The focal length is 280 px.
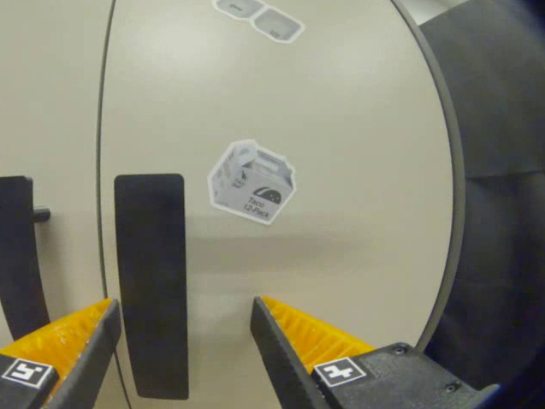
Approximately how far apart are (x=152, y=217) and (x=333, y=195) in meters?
0.095

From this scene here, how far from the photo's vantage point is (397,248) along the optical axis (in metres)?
0.164

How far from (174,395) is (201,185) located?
0.421 ft

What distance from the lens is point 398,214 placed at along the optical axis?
0.162 meters

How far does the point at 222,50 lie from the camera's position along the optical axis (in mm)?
128

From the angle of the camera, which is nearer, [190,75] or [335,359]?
[335,359]

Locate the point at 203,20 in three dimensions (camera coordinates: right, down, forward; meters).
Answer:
(-0.030, -0.121, 0.124)

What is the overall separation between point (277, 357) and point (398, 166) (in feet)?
0.446

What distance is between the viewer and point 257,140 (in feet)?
0.441

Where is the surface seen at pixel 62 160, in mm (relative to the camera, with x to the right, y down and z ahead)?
(-103, -26, 106)

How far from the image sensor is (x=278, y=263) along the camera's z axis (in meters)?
0.142

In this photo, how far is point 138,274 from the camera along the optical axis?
96mm

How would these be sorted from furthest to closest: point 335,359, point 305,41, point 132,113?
1. point 305,41
2. point 132,113
3. point 335,359

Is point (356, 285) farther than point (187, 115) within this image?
Yes

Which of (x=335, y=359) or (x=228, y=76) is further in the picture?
(x=228, y=76)

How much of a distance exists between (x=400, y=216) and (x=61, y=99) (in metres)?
0.212

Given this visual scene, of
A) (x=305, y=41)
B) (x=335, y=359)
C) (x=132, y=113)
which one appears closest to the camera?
(x=335, y=359)

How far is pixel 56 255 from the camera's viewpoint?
4.23 inches

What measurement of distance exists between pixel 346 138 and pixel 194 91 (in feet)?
0.285

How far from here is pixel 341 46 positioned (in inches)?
5.85

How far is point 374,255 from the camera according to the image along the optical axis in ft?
0.521

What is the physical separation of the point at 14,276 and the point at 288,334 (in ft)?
0.408

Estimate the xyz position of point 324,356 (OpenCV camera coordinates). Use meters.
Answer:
(0.025, 0.063, 0.089)
